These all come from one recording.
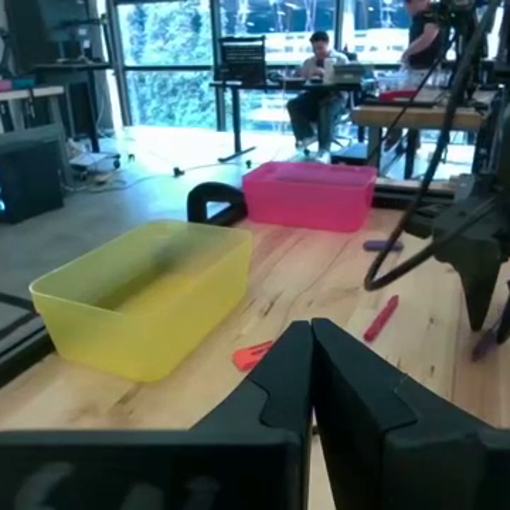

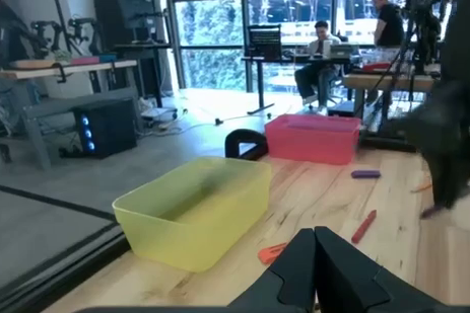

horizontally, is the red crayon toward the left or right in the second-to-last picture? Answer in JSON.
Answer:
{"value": "right"}
